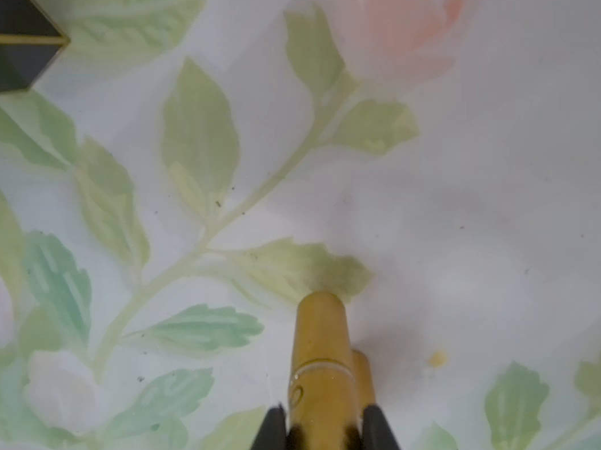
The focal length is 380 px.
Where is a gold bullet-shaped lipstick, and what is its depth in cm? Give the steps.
Pixel: (323, 393)
Opposite edges: (289, 411), (360, 411)
Apparent span = 360 − 289 = 71 px
True span ≈ 1.7 cm
Depth = focal length × true span ÷ apparent span = 380 × 1.7 ÷ 71 = 9.1 cm
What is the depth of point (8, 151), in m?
0.130
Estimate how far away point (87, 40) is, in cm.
11.8
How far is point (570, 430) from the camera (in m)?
0.177
